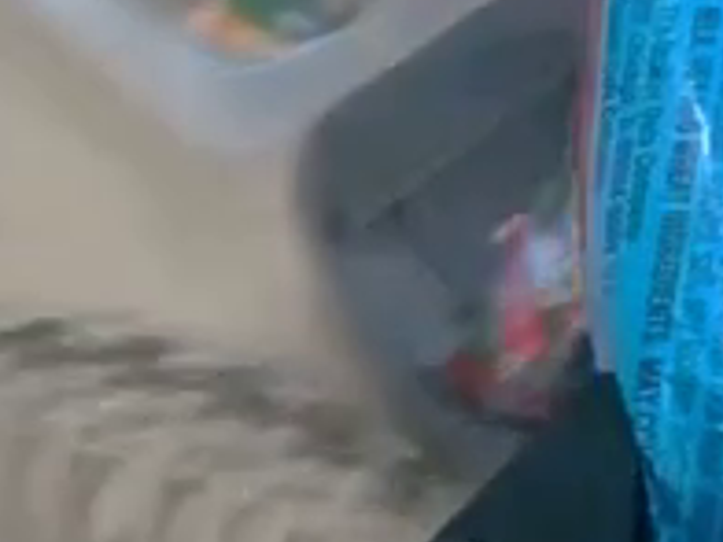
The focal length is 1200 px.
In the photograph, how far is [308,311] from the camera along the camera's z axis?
0.350 m

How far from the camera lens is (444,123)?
315 mm

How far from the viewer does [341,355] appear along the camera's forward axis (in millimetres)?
345

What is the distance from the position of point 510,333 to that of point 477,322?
1.2cm

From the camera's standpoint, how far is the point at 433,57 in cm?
32.0

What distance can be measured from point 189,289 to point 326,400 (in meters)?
0.050

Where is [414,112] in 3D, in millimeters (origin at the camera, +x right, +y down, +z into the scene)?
(15, -42, 317)

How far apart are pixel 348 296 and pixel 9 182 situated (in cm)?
9.8

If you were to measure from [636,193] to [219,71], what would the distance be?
287mm

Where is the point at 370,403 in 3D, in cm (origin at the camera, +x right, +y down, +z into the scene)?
(0.4, 3.7, 33.8)

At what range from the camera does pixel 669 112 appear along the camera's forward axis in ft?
0.306

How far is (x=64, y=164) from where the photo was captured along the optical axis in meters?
0.356

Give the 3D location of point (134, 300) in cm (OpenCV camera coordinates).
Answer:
(-6.0, 0.8, 34.5)

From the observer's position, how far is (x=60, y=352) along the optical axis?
1.096 ft

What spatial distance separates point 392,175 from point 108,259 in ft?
0.280

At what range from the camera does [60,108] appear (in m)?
0.361

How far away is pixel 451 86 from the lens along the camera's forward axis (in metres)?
0.316

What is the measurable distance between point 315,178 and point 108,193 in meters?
0.061
